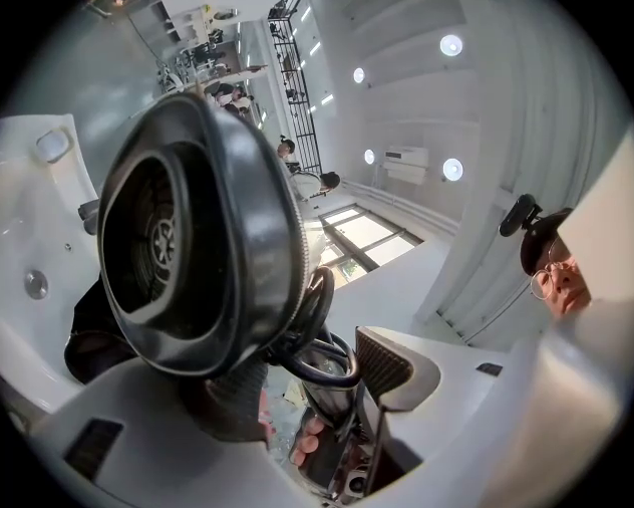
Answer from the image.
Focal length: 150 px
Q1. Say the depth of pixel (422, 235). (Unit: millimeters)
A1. 3686 millimeters.

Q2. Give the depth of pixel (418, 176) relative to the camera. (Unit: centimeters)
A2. 351.8 centimeters.

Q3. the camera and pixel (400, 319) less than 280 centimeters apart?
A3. Yes.

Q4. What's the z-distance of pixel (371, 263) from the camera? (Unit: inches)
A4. 132.6 inches.

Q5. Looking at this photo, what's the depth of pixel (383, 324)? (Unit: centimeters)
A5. 208.6 centimeters.

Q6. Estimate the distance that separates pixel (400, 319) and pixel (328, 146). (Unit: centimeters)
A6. 654.3 centimeters.

